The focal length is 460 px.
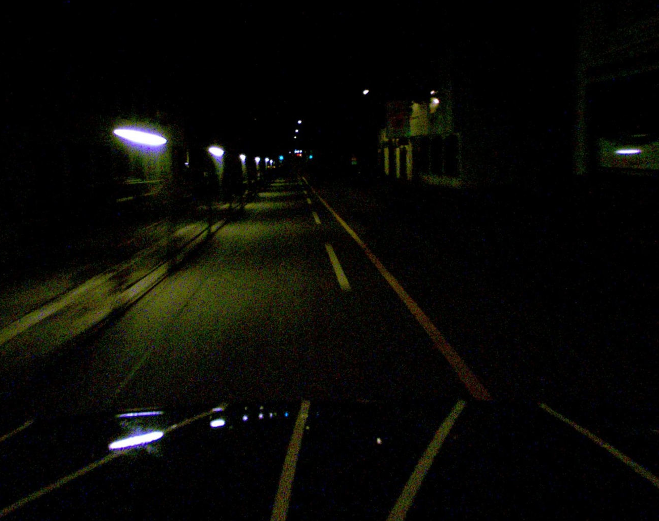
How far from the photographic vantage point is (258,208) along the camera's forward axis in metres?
17.7

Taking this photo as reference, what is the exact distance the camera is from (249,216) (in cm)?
1512

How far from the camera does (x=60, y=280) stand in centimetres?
703

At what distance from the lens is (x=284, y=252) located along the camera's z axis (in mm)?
8826

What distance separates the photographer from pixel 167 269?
7.67m

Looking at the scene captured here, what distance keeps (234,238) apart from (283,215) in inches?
171

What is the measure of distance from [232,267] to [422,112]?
73.5ft

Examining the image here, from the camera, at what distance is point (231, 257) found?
28.6 ft

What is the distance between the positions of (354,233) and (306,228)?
4.88ft

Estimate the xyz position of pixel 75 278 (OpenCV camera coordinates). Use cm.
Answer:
(-393, 29, 709)

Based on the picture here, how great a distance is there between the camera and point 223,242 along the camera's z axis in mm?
10126

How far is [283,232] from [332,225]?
1.66m

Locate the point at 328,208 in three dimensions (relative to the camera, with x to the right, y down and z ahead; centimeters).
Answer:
(-7, -183, 1659)

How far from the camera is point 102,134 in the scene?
27.4m

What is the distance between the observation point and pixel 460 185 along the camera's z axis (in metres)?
23.1

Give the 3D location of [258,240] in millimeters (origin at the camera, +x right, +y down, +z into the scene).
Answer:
(-1631, -443, 10383)
